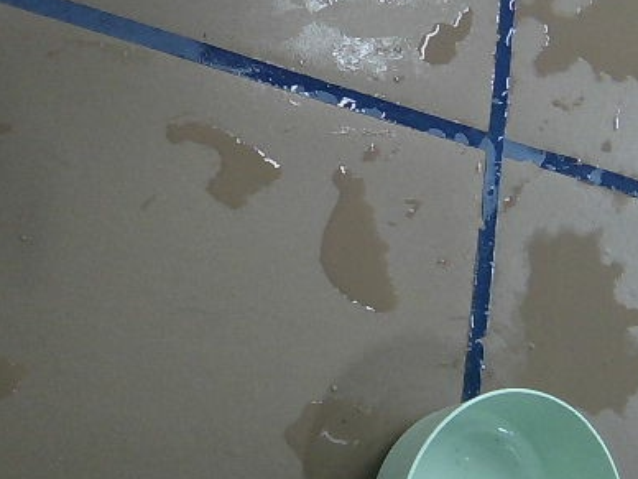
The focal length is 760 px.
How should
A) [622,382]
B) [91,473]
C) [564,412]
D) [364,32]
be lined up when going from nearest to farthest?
[91,473] < [564,412] < [364,32] < [622,382]

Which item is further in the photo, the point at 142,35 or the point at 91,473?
the point at 142,35

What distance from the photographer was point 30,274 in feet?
0.975

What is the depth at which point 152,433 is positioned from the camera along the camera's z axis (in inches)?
12.16

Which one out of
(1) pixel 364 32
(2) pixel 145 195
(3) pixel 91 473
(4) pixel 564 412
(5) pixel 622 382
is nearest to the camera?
(3) pixel 91 473

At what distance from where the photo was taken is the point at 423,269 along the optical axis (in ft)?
1.215

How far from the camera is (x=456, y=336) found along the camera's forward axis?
0.373m

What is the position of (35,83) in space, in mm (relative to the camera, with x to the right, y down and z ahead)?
(-114, -63, 306)

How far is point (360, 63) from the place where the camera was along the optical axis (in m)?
0.370

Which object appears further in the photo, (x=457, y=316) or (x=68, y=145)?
(x=457, y=316)

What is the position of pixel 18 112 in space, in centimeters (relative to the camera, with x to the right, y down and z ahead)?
(-11.9, -5.0, 30.2)

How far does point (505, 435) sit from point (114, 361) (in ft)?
0.605

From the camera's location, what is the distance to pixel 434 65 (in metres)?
0.388

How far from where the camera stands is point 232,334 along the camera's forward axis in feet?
1.075

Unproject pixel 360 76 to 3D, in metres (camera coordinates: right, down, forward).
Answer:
(0.020, -0.079, 0.369)

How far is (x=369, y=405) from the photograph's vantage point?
0.350 metres

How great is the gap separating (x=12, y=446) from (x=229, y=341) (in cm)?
9.3

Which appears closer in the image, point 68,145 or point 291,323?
point 68,145

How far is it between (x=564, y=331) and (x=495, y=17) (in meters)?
0.170

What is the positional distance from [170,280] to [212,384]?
4.7 centimetres

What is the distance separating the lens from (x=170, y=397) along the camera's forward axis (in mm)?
314

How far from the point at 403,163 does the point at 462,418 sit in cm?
12.3

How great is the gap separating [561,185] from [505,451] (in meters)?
0.144
